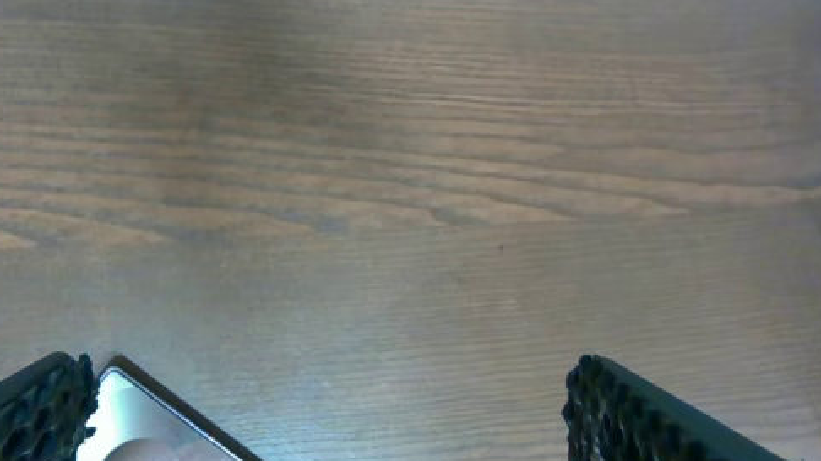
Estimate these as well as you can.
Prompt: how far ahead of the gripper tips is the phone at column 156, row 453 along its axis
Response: Approximately 134 millimeters

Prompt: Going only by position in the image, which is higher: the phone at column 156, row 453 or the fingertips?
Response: The fingertips

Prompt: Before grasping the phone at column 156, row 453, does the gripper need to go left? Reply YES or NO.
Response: YES

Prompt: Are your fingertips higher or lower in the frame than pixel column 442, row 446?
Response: Higher

